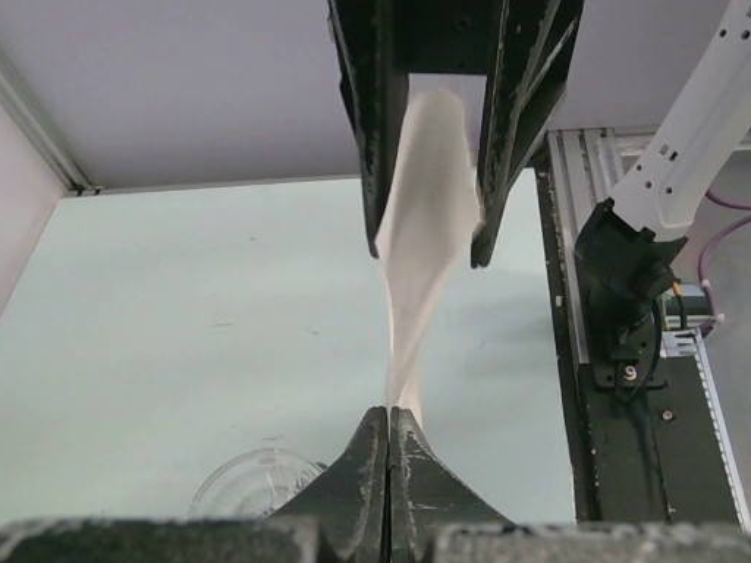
Input: Would the gripper have to move left or right to meet the paper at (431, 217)?
Output: right
Input: Along the tool's pointing axis, how far past the tip is the paper?
Output: about 1.3 inches
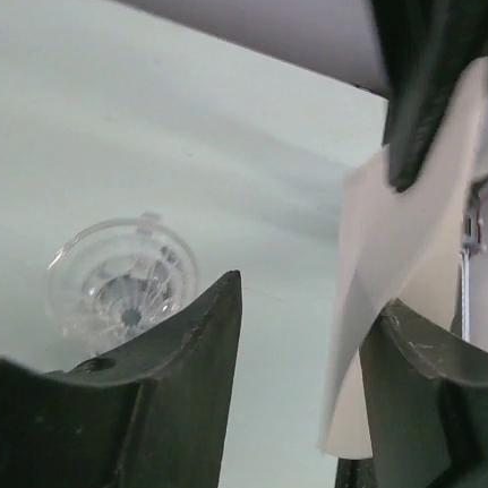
Input: Would the gripper have to move left or right to meet the filter at (126, 274)?
Output: left
Input: Along the tool's pointing axis, how far past the tip is the filter at (126, 274)?
Output: about 4.9 inches
